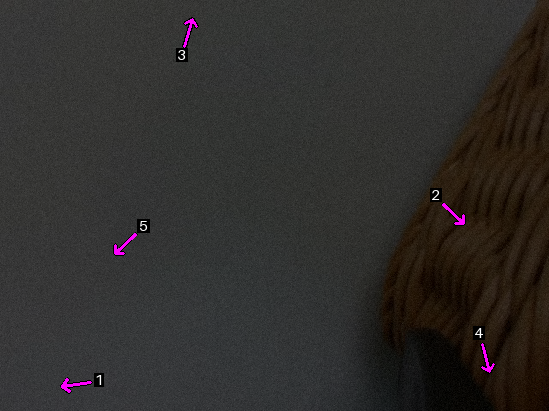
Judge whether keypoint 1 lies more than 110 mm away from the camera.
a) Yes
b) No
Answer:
a)
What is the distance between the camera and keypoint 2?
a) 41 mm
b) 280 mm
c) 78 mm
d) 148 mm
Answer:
d)
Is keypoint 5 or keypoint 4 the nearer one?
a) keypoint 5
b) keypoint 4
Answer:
b)
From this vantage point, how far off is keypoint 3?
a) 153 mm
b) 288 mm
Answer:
a)
